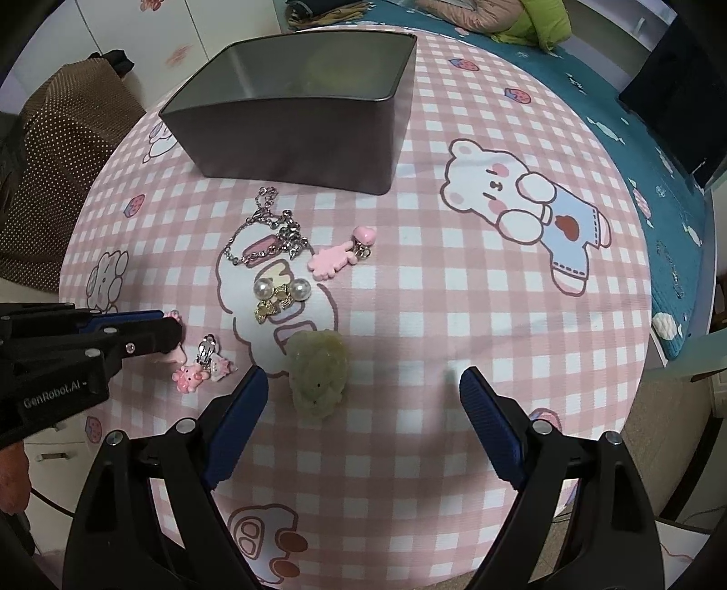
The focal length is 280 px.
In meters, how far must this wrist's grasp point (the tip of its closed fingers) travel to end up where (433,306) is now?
0.047

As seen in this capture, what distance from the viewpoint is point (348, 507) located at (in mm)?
112

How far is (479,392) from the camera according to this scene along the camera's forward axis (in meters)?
0.094

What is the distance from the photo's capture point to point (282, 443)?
0.123m

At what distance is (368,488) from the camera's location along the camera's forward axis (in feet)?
0.377

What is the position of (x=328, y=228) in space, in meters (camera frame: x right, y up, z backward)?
(-0.019, 0.038, -0.155)

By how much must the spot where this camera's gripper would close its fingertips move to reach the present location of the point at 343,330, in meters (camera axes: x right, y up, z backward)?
(-0.010, 0.019, -0.009)

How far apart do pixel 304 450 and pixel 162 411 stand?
0.308ft

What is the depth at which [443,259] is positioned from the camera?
0.145 m

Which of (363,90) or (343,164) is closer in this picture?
(343,164)

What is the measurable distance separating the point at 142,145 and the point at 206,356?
0.851 ft

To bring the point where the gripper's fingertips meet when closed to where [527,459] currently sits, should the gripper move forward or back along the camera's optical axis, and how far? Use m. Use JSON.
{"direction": "back", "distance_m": 0.068}

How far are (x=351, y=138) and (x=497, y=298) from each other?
11.0cm

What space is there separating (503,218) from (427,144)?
0.072 meters

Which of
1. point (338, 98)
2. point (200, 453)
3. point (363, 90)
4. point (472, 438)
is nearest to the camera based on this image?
point (200, 453)

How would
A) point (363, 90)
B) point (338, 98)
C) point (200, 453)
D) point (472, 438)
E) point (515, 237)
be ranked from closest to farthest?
point (200, 453) → point (338, 98) → point (472, 438) → point (515, 237) → point (363, 90)

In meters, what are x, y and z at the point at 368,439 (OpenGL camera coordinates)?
(0.003, -0.069, -0.123)

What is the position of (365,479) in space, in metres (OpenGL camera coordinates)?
(0.001, -0.091, -0.116)

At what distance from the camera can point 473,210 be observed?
0.153 m

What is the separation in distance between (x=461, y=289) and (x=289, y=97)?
12.6cm

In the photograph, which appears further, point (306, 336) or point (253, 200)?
point (253, 200)

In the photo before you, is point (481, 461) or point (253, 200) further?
point (253, 200)

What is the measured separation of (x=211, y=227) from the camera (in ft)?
0.527

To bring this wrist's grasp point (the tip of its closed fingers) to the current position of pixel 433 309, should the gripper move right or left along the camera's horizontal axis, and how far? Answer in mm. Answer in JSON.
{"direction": "right", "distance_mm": 35}

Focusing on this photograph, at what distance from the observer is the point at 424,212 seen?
154mm

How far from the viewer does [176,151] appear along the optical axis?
0.620 ft

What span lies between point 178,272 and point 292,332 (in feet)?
0.299
